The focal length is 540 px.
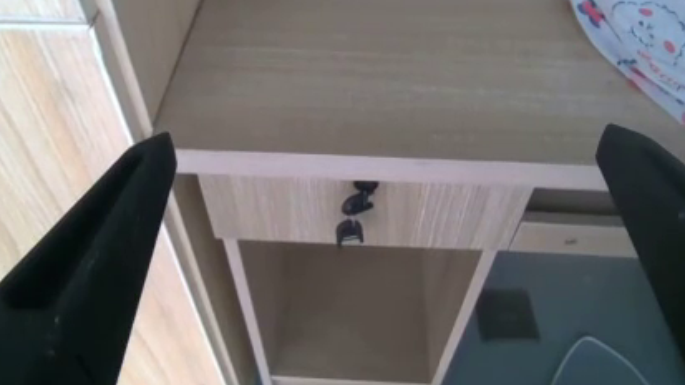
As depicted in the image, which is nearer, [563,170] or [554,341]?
[563,170]

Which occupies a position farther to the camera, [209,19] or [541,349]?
[541,349]

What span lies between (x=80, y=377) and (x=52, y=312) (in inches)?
0.51

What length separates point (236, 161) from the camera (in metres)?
0.411

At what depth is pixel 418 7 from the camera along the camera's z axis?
0.527 m

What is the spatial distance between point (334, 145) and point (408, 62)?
0.119 m

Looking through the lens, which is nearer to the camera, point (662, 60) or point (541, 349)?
point (662, 60)

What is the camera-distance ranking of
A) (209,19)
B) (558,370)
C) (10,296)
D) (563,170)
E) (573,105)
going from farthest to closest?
(558,370) > (209,19) > (573,105) > (563,170) > (10,296)

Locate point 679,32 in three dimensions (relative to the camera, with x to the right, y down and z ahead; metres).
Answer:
(0.250, -0.119, 0.406)

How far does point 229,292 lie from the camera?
0.682 metres

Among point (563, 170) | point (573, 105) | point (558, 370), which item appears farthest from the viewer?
point (558, 370)

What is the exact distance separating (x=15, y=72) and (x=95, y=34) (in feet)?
0.228

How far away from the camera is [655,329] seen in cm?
107.6

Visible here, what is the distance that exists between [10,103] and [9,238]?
0.185 metres

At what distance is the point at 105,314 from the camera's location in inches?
3.72

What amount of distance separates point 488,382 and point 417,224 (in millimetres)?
629

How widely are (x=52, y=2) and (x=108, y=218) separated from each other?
0.277 metres

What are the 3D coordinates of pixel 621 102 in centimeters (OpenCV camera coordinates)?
(23.0, -7.4, 45.2)

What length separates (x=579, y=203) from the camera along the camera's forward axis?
0.489m

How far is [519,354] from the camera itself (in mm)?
1033

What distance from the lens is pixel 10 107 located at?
379 mm

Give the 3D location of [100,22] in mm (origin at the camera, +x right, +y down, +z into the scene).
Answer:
(-152, -106, 336)

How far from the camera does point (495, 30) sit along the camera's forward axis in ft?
1.663
